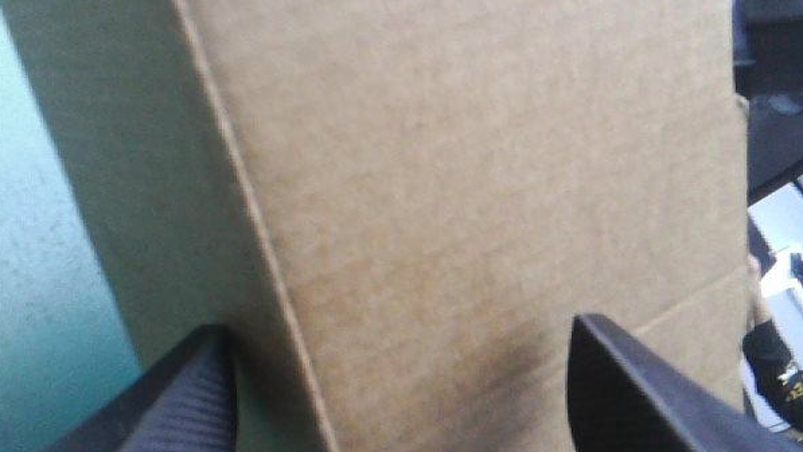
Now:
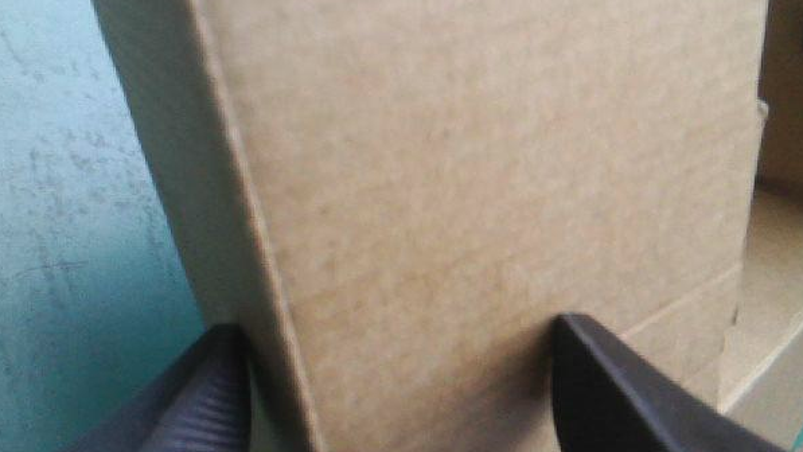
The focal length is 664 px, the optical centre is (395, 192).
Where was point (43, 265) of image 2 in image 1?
out of view
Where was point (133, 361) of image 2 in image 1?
out of view
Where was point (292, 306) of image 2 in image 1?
moved
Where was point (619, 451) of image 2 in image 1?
on the gripper
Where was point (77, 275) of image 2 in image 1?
out of view
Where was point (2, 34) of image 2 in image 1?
out of view
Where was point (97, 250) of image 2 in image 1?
out of view
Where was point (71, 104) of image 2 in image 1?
out of view
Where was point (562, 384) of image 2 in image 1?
on the gripper
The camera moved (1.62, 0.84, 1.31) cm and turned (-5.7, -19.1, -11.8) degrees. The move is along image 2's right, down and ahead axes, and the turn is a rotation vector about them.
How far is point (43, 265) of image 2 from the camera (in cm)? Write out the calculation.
Match in image 1: out of view, so can't triangulate
Depth by eye ≈ 32.1 cm
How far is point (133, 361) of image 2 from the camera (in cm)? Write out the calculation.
Match in image 1: out of view, so can't triangulate
Depth by eye ≈ 32.7 cm
